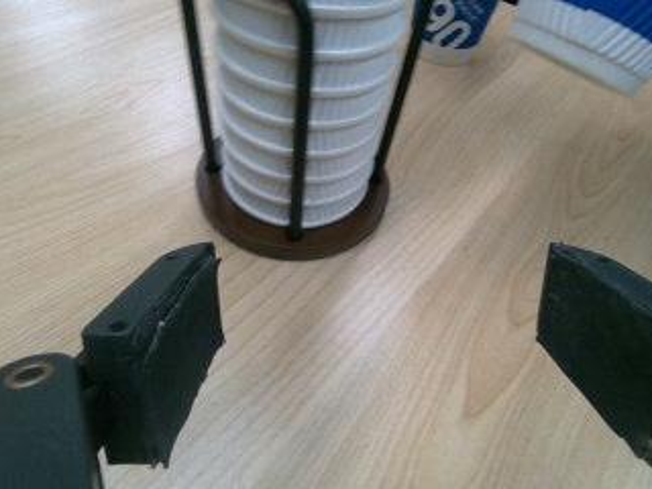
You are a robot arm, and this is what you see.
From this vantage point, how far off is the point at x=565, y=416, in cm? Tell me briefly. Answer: 18.6 cm.
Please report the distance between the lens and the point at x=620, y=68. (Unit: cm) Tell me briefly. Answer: The camera is 16.3 cm from the point at x=620, y=68.
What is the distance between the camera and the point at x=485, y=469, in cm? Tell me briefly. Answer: 16.9 cm from the camera.
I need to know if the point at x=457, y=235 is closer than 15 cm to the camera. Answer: nope
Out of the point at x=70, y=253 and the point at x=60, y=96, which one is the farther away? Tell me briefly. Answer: That's the point at x=60, y=96.
